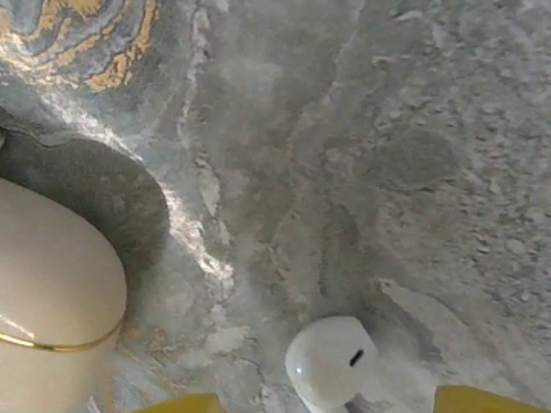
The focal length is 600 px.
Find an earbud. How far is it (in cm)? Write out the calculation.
Location: (331, 355)
Endpoints: (306, 405), (377, 358)
Span in the image = √((377 - 306)² + (405 - 358)²) = 85 px
Physical span ≈ 1.6 cm
Depth = focal length × physical span / span in the image = 600 × 1.6 / 85 = 11.3 cm
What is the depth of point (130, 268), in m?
0.11
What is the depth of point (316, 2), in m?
0.09
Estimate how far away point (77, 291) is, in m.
0.09
